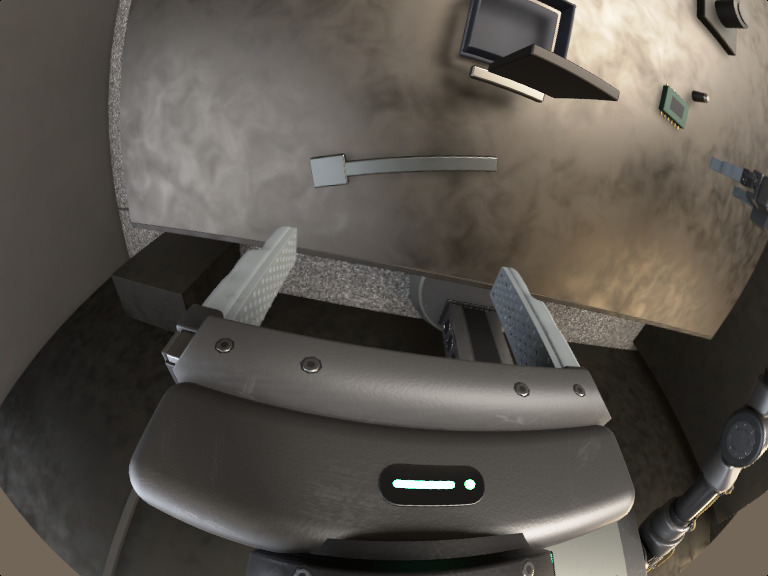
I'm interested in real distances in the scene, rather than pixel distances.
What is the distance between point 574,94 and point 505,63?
0.07m

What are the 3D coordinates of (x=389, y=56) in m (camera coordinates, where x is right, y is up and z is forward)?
(0.007, 0.291, 0.282)

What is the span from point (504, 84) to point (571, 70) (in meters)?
0.15

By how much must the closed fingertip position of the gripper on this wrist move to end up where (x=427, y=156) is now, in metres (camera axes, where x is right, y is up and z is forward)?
(0.049, 0.159, 0.197)

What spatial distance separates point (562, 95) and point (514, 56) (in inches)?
3.29

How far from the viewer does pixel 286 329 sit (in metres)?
1.28

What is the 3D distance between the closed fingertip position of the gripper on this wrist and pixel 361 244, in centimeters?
29.5

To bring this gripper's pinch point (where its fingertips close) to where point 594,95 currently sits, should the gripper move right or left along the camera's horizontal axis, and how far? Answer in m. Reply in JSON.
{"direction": "right", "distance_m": 0.157}

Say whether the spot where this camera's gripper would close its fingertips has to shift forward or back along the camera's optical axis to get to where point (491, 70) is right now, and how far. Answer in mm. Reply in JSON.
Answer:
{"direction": "forward", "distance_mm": 56}

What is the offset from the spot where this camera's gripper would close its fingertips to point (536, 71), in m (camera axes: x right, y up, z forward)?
(0.111, 0.155, 0.007)

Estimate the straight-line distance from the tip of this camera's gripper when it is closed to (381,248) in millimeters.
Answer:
293

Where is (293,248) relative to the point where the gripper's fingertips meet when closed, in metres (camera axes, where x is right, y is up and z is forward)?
(-0.054, 0.006, -0.012)

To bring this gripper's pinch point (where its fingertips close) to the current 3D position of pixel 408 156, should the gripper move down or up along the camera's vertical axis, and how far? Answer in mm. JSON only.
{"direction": "up", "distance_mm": 159}

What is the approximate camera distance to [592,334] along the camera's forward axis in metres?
1.54

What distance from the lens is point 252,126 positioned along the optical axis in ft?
1.11

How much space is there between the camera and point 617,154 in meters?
0.31

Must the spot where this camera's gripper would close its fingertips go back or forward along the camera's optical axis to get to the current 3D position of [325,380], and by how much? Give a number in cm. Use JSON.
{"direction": "back", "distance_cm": 9.5}

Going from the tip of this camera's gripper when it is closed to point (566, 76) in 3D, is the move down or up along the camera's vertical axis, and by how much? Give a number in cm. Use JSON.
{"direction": "up", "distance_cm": 13.8}

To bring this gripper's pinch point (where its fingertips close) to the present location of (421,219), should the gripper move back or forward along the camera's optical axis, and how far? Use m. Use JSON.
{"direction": "forward", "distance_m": 0.258}

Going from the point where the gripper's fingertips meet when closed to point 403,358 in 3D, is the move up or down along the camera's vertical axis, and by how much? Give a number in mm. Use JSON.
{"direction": "down", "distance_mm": 30}
